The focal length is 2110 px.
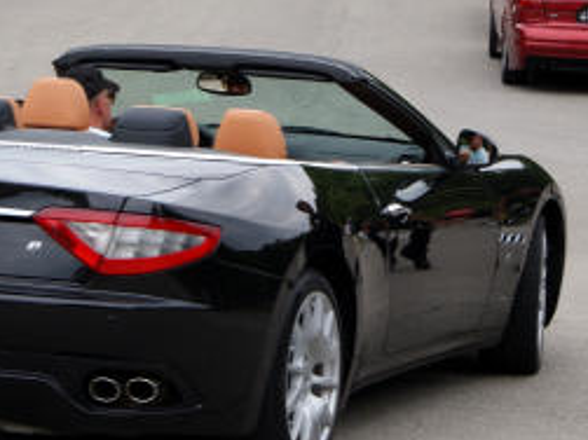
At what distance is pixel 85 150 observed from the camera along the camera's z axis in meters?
6.61

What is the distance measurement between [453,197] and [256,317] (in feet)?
5.79

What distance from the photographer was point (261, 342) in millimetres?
6338

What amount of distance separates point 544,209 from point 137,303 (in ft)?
10.6

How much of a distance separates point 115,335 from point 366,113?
6.98 ft

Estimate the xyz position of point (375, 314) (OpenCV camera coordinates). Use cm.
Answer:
(28, 32, 720)

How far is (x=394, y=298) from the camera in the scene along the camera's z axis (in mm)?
7371

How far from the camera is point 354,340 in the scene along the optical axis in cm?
704

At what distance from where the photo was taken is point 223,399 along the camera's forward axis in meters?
6.29

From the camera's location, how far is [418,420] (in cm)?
783

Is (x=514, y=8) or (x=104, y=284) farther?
(x=514, y=8)

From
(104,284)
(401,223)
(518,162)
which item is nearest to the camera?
(104,284)

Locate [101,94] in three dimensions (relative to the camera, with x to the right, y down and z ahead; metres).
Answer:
(-0.73, -0.47, 7.98)

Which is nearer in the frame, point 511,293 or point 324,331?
point 324,331

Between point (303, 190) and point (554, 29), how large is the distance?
14053 millimetres

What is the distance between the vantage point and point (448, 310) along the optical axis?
26.0 feet

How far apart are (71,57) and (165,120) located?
53.7 inches

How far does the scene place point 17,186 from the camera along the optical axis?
626 cm

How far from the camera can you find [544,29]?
20436mm

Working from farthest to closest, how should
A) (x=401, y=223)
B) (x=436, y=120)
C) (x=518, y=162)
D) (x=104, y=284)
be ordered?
(x=436, y=120)
(x=518, y=162)
(x=401, y=223)
(x=104, y=284)

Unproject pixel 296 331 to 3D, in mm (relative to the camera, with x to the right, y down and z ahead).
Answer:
(7, 347, 6592)

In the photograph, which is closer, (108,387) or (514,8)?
(108,387)

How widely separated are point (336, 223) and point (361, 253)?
9.6 inches
